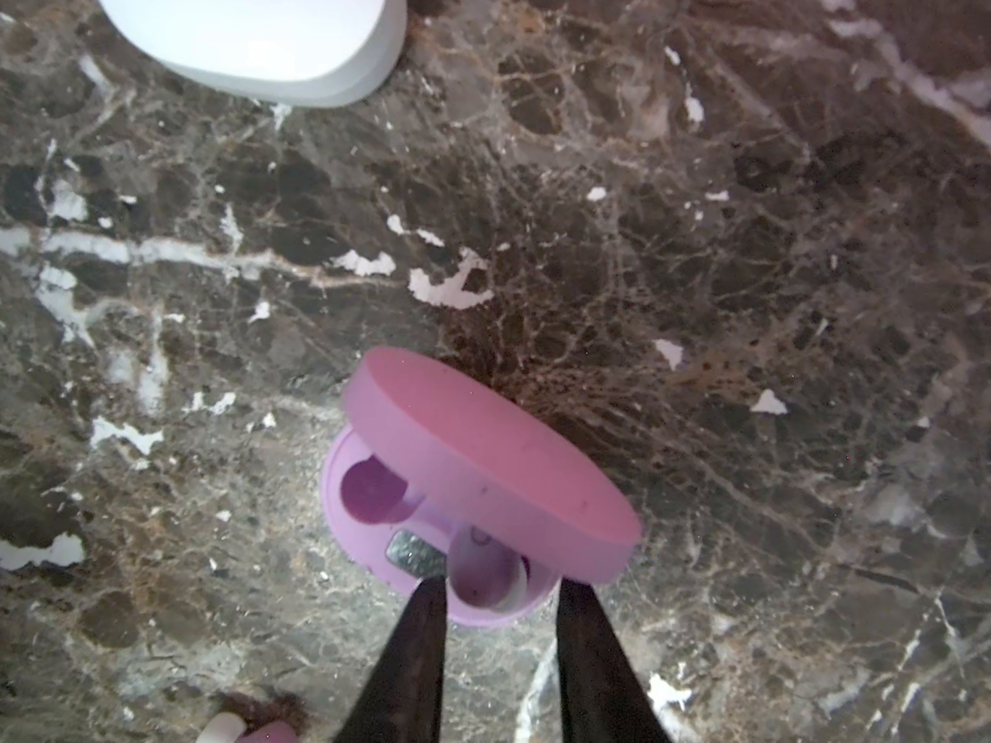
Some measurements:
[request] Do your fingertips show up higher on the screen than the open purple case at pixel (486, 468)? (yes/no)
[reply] No
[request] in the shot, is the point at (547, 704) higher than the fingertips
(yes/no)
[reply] No
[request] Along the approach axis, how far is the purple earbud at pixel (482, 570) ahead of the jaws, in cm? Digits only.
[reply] 1.0
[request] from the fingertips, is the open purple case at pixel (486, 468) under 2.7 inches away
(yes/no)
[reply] Yes
